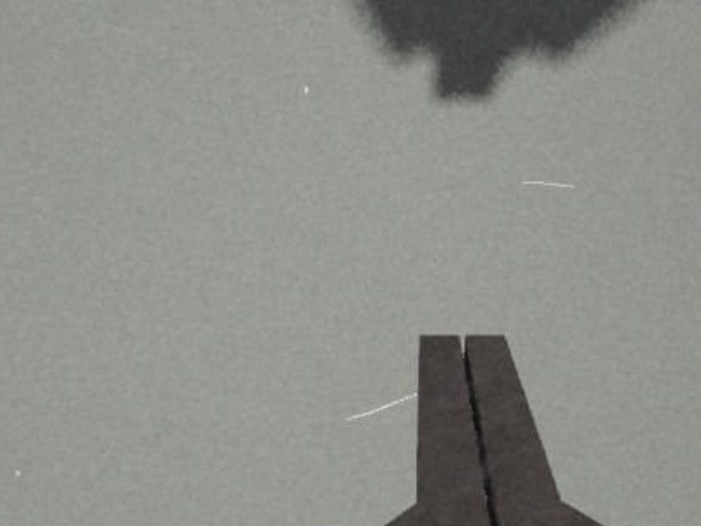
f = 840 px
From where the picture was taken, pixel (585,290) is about 11 in away.
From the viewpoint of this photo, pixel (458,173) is 10 in away.
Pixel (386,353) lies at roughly 11 in from the camera.
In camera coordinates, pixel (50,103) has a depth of 10 in.
